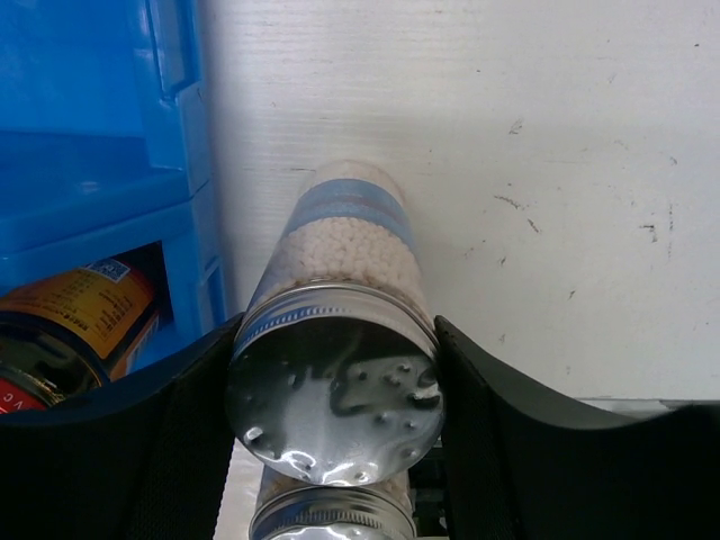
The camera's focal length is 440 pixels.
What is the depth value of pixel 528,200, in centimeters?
It's 24.0 centimeters away.

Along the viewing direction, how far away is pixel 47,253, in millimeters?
Close to 139 millimeters.

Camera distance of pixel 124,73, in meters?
0.207 meters or so.

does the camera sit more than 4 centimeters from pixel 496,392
yes

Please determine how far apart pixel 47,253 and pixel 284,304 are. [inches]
I'd say 3.5 inches.

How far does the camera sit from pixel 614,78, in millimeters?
Pixel 614,78 sits about 211 millimeters away.

